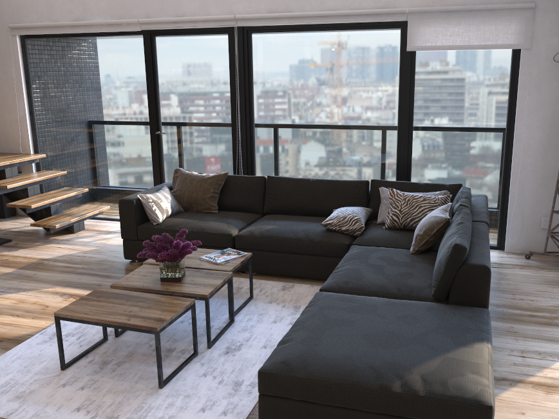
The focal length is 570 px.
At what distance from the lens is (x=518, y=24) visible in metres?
4.71

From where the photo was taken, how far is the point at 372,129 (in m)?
5.39

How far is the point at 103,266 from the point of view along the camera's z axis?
5.01 m

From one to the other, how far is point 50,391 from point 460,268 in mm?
2294

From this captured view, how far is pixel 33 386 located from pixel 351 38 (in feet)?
12.7

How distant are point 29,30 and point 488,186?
5.04 metres

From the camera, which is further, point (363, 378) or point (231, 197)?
point (231, 197)

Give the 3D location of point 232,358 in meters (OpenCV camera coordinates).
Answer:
(-0.27, 0.87, 3.33)

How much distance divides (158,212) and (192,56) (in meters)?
1.80

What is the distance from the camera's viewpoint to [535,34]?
4.69 meters

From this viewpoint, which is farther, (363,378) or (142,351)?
(142,351)

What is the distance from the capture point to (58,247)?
5.58m

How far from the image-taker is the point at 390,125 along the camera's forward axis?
5.33 metres

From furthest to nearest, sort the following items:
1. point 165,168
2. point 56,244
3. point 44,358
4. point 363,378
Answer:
point 165,168 > point 56,244 > point 44,358 > point 363,378

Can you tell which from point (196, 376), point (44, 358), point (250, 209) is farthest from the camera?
point (250, 209)

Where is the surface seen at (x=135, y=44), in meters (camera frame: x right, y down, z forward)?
(-1.49, -1.70, 5.98)

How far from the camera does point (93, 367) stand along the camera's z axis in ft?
10.7

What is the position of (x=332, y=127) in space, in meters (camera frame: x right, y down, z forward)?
(0.51, -0.80, 5.51)

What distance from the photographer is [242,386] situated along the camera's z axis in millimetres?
3020

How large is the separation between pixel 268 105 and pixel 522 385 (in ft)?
11.9

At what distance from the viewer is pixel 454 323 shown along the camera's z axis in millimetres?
2864

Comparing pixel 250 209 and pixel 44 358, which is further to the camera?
pixel 250 209

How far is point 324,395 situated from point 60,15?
528cm
